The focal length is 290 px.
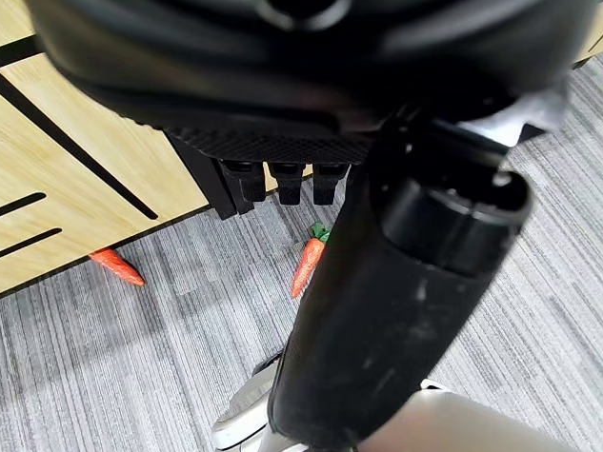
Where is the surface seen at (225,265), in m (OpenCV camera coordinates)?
(-0.177, 0.096, 0.683)

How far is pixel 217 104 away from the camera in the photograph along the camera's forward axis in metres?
0.057

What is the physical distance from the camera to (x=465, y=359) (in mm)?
602

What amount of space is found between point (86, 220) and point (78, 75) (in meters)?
0.568

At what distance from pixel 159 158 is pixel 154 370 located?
43.0 centimetres

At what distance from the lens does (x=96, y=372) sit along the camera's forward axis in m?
0.597

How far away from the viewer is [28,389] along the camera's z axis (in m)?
0.586

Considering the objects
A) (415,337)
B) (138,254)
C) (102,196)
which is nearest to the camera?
(415,337)

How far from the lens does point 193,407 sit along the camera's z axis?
1.874 ft

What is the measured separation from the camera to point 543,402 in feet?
1.861

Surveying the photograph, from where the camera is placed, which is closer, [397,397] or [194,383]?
[397,397]

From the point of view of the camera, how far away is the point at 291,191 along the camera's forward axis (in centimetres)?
15.6

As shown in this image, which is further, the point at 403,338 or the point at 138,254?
the point at 138,254

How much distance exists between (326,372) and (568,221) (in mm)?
938

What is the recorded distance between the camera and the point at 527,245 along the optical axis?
69.3 cm

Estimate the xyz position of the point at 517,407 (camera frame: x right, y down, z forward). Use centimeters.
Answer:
(45.3, 38.1, 56.6)

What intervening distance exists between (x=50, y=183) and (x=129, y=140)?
0.419 feet

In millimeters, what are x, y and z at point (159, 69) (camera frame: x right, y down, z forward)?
(-26, -29, 57)

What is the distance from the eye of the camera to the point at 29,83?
31.0cm

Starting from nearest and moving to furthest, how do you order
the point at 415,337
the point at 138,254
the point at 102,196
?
1. the point at 415,337
2. the point at 102,196
3. the point at 138,254

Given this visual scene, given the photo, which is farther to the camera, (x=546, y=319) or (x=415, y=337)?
(x=546, y=319)

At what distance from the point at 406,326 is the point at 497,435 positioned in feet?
0.230
